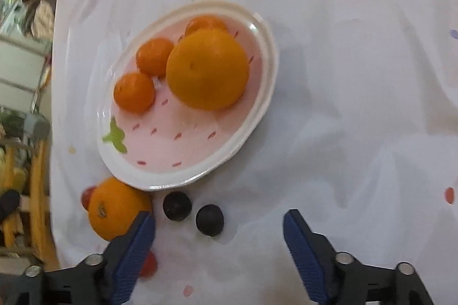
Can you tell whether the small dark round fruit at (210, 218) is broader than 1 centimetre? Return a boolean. true
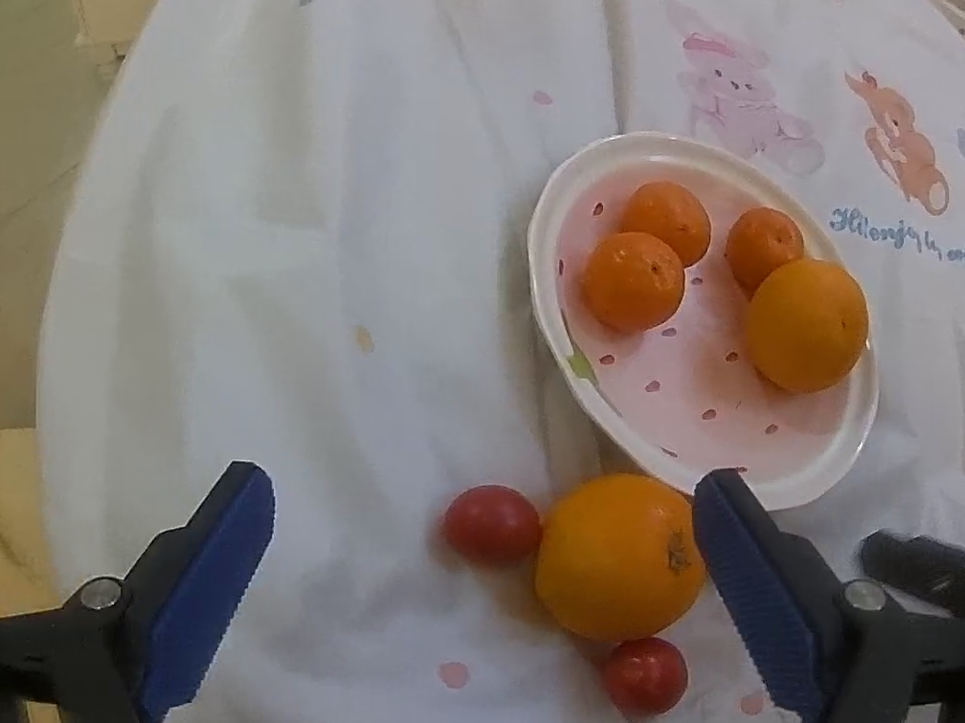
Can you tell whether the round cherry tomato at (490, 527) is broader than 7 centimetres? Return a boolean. false
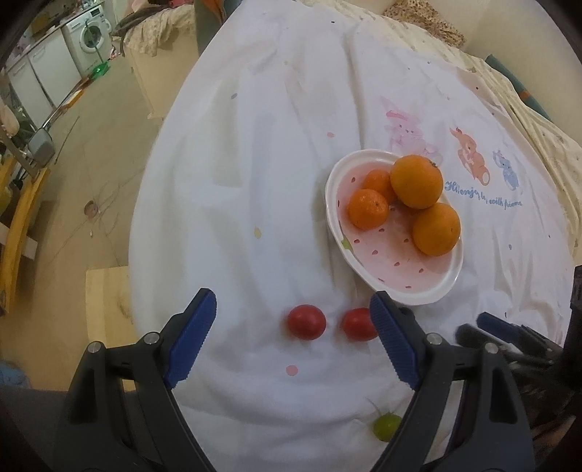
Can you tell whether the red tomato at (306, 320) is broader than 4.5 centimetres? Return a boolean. false
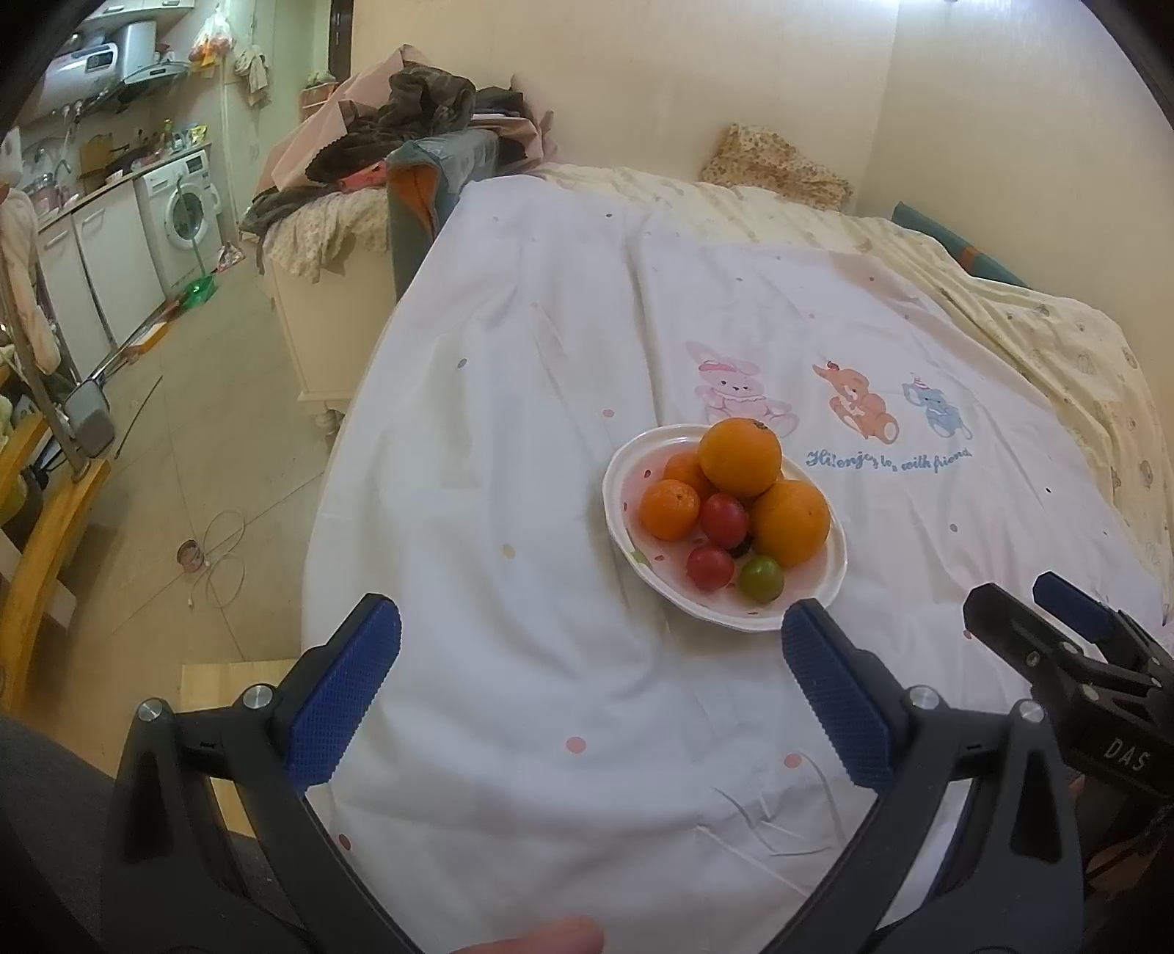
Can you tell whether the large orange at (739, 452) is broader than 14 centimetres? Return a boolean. false
